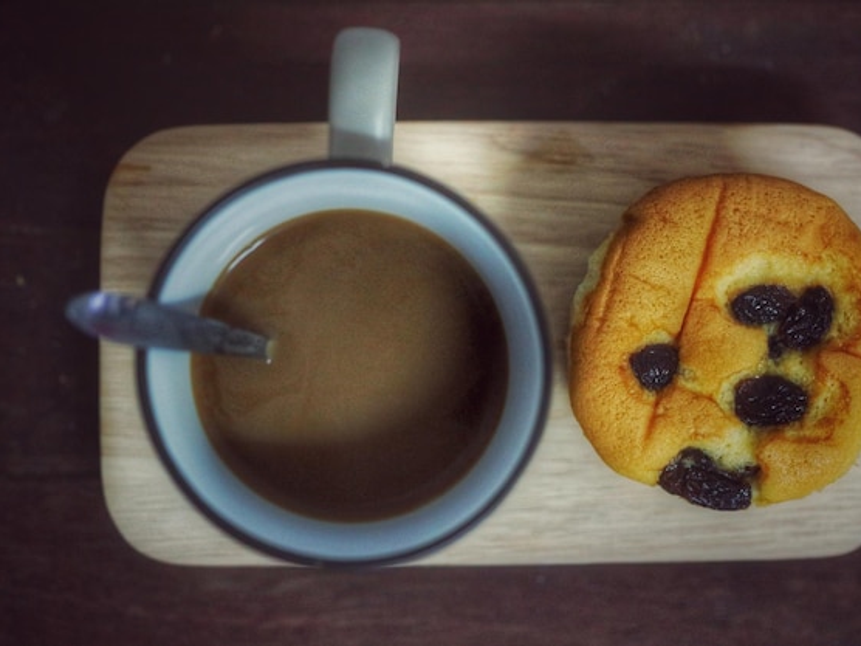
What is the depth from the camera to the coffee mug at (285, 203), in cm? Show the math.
Edge pixels: (345, 30), (342, 564)
Real size parallel to the image plane ~ 11.0 cm
Size in pixels = sqrt((345 - 342)**2 + (564 - 30)**2) = 534 px
Focal length ~ 1390 px
Depth = focal length * real size / size in pixels = 1390 * 11.0 / 534 = 28.6 cm
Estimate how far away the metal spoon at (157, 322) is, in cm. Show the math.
Edge pixels: (66, 305), (271, 354)
Real size parallel to the image plane ~ 4.1 cm
Size in pixels = sqrt((271 - 66)**2 + (354 - 305)**2) = 211 px
Depth = focal length * real size / size in pixels = 1390 * 4.1 / 211 = 27.0 cm
